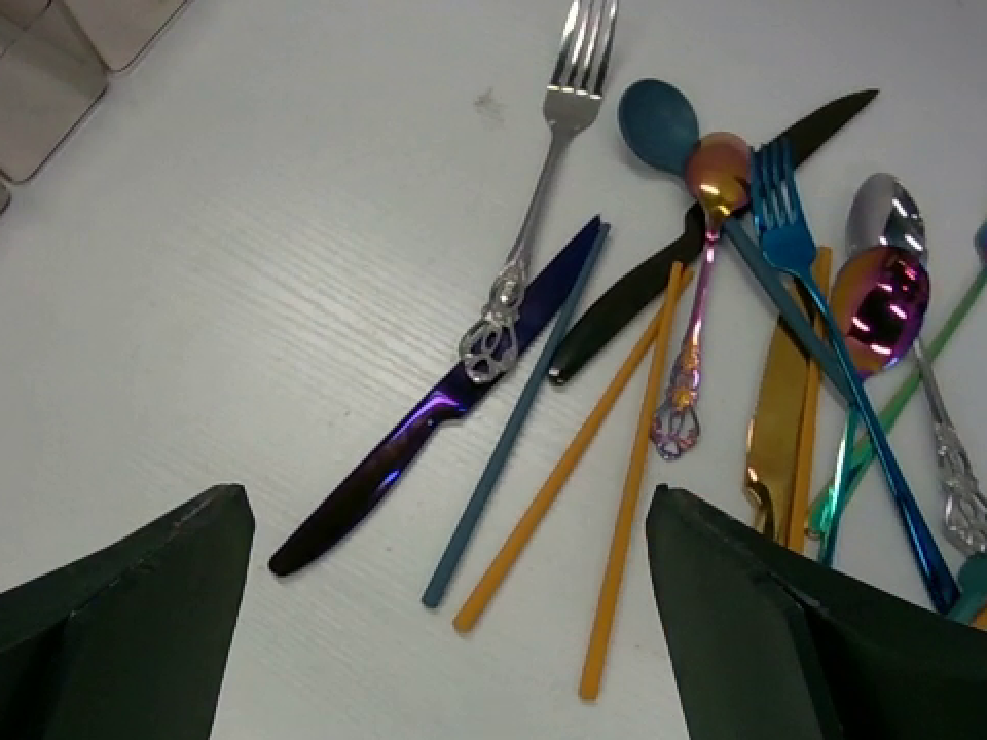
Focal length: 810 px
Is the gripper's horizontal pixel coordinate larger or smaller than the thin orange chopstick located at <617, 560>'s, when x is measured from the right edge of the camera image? Larger
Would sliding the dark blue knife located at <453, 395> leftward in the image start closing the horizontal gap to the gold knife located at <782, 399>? No
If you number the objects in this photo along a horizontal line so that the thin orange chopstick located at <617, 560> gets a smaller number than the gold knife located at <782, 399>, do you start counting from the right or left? Left
